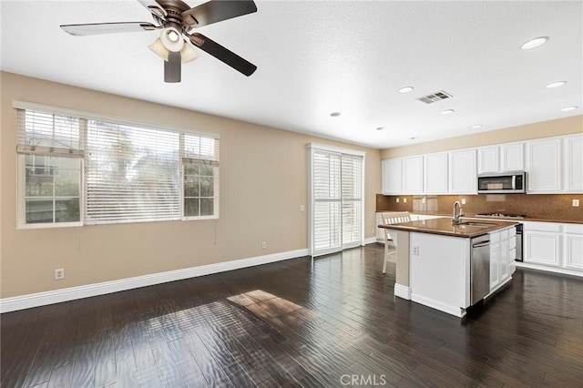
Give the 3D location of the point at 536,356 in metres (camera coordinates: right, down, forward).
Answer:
(2.03, 1.35, 2.07)

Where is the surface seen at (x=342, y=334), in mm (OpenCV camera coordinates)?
(499, 1363, 2408)

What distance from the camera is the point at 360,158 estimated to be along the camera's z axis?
22.0 feet

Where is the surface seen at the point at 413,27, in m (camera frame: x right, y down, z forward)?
(1.01, -1.38, 2.07)

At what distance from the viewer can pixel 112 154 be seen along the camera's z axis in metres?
3.45

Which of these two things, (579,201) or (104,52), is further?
(579,201)

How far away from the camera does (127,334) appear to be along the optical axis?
243 cm

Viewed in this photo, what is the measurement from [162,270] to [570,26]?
5.29 meters

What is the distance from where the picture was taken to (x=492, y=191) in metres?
5.07

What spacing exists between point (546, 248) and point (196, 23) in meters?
6.11

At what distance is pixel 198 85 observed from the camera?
3.15 metres

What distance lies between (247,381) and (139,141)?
11.1 feet

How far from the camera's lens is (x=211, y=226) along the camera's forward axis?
4270 mm

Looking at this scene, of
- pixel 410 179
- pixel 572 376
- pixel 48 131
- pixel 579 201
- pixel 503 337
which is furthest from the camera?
pixel 410 179

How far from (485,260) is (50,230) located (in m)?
5.39

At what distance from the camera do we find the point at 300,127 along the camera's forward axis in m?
5.02

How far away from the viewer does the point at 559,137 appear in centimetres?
444

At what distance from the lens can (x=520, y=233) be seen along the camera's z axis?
4.59m

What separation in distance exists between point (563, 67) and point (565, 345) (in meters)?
2.82

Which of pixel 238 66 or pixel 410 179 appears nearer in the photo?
pixel 238 66

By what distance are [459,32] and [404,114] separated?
2165mm

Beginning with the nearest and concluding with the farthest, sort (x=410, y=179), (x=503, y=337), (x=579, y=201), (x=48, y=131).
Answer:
(x=503, y=337) → (x=48, y=131) → (x=579, y=201) → (x=410, y=179)

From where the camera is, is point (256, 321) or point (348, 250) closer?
point (256, 321)
